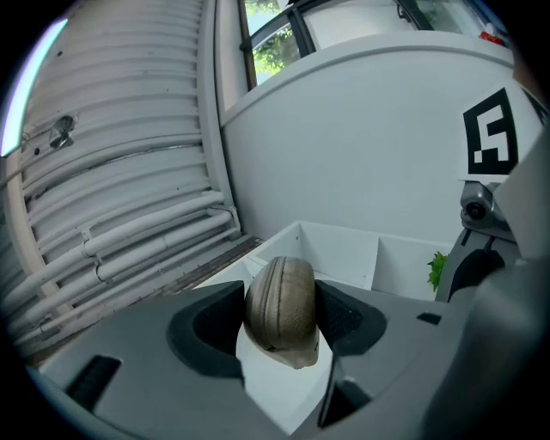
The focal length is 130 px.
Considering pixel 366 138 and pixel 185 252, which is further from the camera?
pixel 185 252

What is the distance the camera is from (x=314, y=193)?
64.4cm

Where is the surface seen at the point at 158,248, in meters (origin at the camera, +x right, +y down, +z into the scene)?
(-0.697, 0.184, 0.604)

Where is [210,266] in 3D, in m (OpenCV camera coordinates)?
(-0.488, 0.364, 0.868)

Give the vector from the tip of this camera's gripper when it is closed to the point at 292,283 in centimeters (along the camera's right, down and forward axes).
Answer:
(0.2, -1.4, -3.7)

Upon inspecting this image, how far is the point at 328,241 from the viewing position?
0.49 metres

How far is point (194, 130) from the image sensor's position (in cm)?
98.9

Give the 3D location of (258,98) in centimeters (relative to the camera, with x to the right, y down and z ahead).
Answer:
(-11.5, -76.3, 65.2)

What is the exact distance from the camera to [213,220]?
2.880ft

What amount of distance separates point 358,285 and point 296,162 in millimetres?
649

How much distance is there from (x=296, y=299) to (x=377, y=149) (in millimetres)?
570

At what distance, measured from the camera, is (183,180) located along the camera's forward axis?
1.02 metres

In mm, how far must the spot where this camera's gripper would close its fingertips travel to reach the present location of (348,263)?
453

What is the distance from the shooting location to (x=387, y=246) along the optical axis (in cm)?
33.6

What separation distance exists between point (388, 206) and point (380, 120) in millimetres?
328

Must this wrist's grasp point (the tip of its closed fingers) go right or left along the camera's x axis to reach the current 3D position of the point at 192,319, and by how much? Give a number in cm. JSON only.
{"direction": "left", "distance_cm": 4.0}

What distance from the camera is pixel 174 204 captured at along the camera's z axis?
3.239ft

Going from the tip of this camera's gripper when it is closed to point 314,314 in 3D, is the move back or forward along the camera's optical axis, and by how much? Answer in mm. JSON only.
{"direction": "back", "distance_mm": 42}

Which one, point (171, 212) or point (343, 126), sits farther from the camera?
point (171, 212)

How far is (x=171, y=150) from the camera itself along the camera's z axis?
905 mm

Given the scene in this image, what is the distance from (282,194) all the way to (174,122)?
1.20 metres

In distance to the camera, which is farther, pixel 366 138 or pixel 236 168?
pixel 236 168

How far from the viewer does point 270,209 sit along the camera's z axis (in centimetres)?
91.9

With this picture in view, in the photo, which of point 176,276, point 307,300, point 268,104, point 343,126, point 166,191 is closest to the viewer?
point 307,300

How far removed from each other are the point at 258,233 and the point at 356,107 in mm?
1062

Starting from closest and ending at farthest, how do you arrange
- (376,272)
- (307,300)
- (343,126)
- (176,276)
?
1. (307,300)
2. (376,272)
3. (343,126)
4. (176,276)

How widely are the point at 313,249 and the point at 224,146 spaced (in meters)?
1.16
